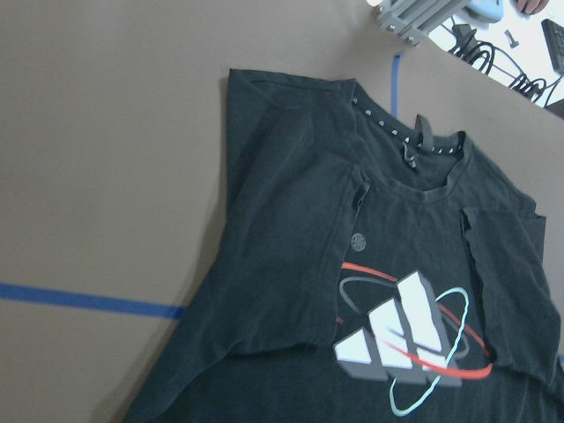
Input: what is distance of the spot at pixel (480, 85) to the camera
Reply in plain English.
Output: Roughly 23.4 in.
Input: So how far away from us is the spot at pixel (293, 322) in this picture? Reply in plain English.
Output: Its depth is about 13.3 in.
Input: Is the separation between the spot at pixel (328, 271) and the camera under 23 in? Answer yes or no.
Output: Yes
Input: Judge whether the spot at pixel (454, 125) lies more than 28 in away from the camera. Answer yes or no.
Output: No
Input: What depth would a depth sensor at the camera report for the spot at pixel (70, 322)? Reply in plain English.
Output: It's 10.7 in away.
